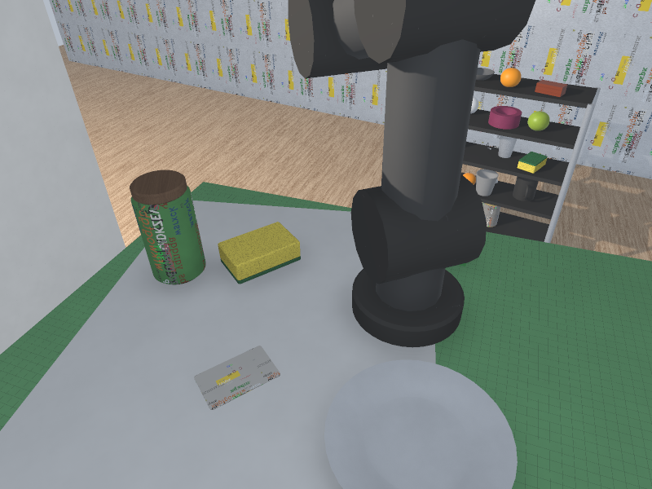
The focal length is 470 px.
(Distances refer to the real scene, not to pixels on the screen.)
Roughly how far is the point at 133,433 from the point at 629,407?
52.3 cm

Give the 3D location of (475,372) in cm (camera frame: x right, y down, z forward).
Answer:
(17.2, 14.8, 54.2)

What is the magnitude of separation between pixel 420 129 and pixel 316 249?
33.4 cm

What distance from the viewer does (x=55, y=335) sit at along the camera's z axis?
601 mm

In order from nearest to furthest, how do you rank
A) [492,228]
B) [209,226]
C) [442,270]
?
[442,270]
[209,226]
[492,228]

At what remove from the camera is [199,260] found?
0.673 m

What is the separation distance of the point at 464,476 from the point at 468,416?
0.064 m

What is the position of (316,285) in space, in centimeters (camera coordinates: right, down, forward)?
(-1.3, 5.8, 66.8)

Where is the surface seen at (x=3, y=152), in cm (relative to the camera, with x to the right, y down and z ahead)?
(-55.7, -15.8, 81.4)

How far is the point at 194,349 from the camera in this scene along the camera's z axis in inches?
22.71

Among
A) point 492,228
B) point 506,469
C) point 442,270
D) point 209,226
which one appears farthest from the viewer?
point 492,228

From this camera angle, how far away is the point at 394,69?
430 millimetres

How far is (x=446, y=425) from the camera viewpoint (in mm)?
483

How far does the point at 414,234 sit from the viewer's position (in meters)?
0.492

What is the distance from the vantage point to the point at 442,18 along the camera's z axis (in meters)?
0.370

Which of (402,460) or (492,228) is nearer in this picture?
(402,460)

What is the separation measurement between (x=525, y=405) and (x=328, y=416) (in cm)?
21.3

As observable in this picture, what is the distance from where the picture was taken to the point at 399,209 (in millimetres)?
495

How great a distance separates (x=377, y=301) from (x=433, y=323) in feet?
0.242

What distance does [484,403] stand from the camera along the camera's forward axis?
49.1 cm

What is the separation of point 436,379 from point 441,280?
11.8 centimetres
